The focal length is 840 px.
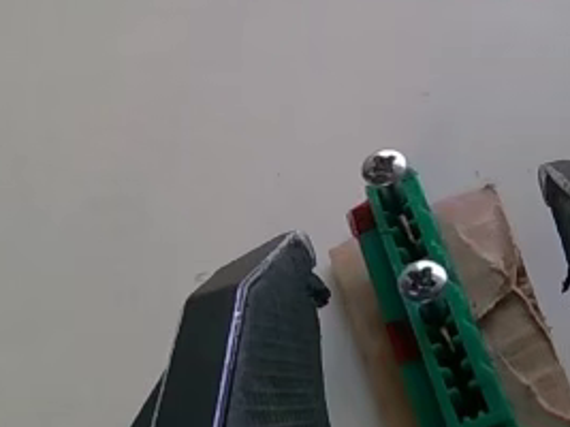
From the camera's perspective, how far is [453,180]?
5.04 inches

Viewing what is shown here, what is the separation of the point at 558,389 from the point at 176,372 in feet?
0.182

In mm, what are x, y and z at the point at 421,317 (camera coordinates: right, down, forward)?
(16, 12, 100)

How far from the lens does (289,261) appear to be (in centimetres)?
10.0

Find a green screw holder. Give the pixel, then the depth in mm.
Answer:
(438, 334), 99 mm

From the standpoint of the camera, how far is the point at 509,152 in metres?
0.128

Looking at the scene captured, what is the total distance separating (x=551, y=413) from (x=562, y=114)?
0.161ft

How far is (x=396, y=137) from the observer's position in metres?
0.136

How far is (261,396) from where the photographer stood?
76 millimetres

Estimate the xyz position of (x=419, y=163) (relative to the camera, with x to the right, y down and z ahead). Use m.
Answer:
(0.021, -0.008, 0.131)

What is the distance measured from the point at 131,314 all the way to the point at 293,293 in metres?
0.051

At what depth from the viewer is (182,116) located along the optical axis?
0.515 feet

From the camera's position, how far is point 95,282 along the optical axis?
14.7 cm

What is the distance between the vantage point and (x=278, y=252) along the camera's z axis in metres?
0.099
